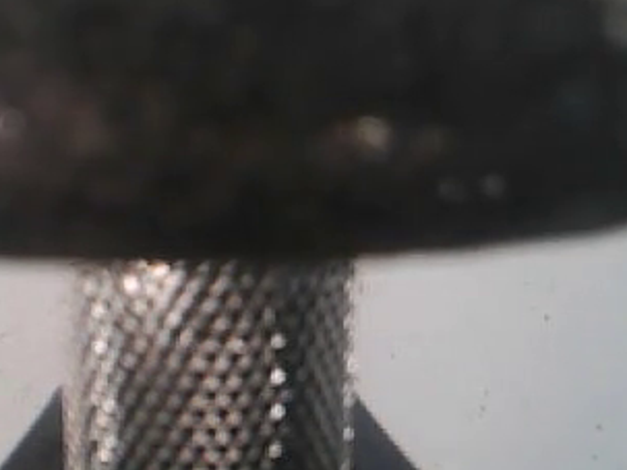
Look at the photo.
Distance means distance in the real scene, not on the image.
**How far are the point at 116,87 and the point at 23,402 from each other? Answer in a sentence.**
As the crow flies, the point at 116,87 to the point at 23,402 is 110mm.

**How far is the point at 481,410 from me, looking through this camera? Answer in a sentence.**
Measured from the camera, the point at 481,410 is 186mm away.

**Find the distance between the point at 193,400 and the point at 385,454. Answer in a sentence.**
Taking depth into account, the point at 193,400 and the point at 385,454 are 24mm apart.

